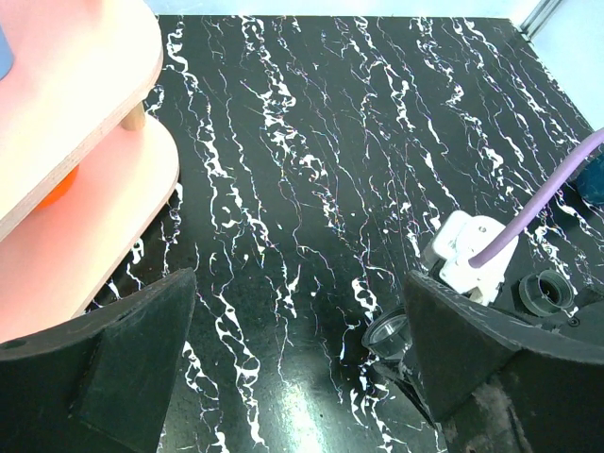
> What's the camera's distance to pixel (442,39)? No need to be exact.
Pixel (442,39) sits 29in from the camera.
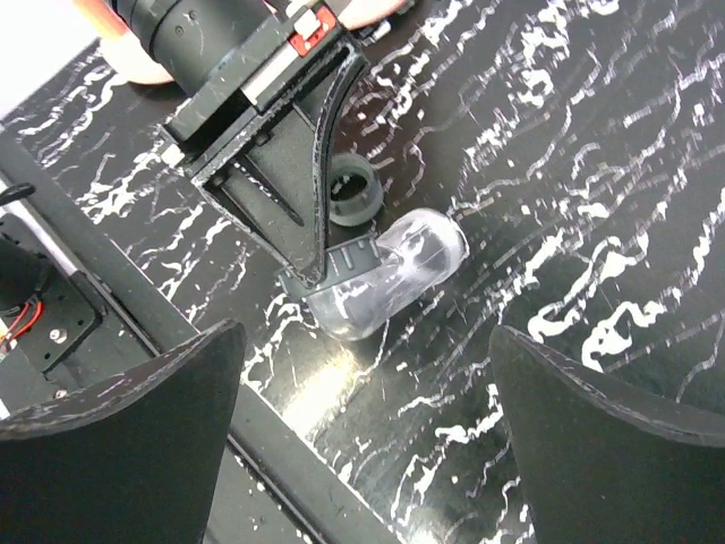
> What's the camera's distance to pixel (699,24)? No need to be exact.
Pixel (699,24) sits 16in from the camera.
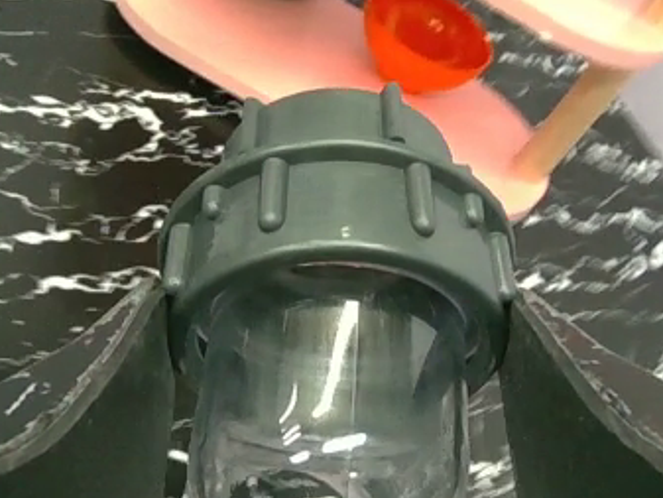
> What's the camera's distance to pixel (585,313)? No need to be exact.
Pixel (585,313) sits 24in from the camera.
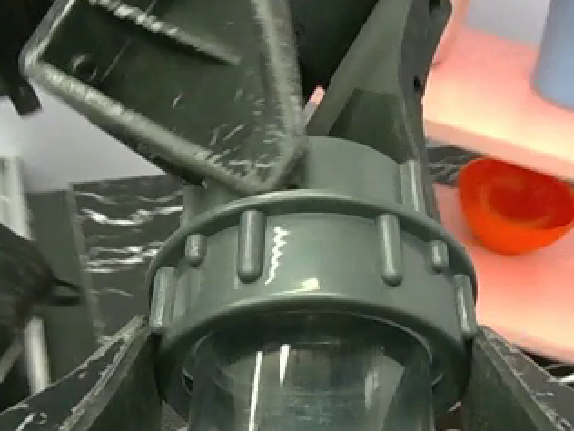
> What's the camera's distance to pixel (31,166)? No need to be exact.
Pixel (31,166) sits 29in from the camera.
